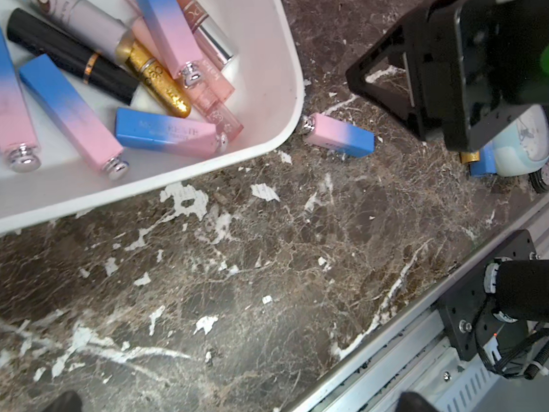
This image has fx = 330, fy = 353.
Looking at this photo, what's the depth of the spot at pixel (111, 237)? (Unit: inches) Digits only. 8.4
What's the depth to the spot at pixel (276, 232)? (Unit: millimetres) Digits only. 282
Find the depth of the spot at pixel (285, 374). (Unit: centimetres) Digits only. 26.6
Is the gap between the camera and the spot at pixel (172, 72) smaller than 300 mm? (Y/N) Y
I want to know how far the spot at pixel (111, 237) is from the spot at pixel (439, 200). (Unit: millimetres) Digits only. 355
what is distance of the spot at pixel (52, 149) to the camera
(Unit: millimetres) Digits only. 201
